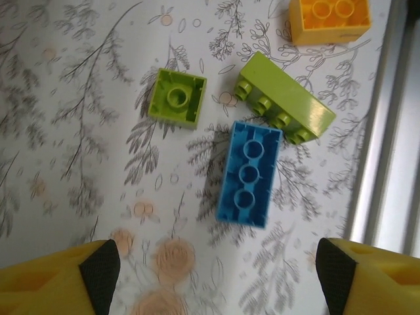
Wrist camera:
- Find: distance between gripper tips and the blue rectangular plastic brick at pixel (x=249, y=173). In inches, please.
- 3.1in
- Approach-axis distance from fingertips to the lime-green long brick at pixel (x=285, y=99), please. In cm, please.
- 8.7cm
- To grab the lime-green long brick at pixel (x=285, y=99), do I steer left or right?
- Right
